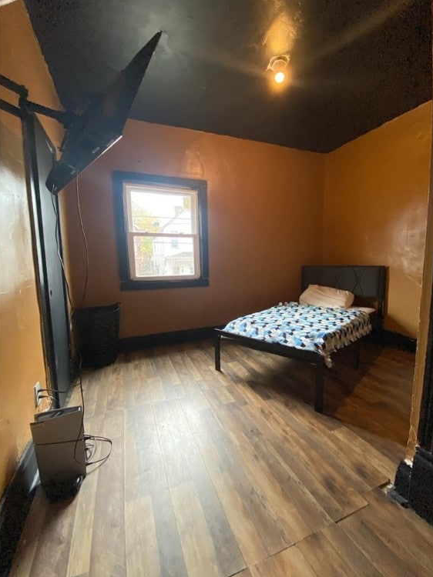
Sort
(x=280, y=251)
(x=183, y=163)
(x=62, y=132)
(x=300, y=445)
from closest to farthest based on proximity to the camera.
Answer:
(x=300, y=445) < (x=62, y=132) < (x=183, y=163) < (x=280, y=251)

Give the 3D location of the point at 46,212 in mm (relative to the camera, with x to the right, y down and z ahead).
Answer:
(-1234, -553, 1678)

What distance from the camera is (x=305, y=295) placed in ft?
11.2

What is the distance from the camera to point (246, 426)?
5.11 ft

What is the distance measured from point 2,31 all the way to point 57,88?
1212 mm

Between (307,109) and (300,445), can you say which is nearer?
(300,445)

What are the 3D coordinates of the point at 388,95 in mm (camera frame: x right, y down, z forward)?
(1777, -1999, 2351)

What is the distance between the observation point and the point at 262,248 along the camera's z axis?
354 centimetres

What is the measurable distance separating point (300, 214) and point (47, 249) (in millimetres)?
3438

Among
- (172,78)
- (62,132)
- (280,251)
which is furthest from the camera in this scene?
(280,251)

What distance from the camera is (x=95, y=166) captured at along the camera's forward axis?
8.80 ft

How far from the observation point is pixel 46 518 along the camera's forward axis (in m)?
1.03

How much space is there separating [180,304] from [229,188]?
178 cm

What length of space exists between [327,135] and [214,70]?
6.42 feet

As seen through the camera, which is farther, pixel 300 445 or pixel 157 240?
pixel 157 240

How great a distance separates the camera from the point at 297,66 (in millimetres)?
1967

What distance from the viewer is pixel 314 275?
3.64 m

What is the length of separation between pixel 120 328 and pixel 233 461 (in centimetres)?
213

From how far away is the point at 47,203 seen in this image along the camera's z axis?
1.71m

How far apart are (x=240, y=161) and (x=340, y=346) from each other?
277 cm

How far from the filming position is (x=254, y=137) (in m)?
3.23

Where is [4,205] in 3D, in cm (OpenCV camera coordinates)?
(-101, -40, 110)

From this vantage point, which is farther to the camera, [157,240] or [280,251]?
[280,251]
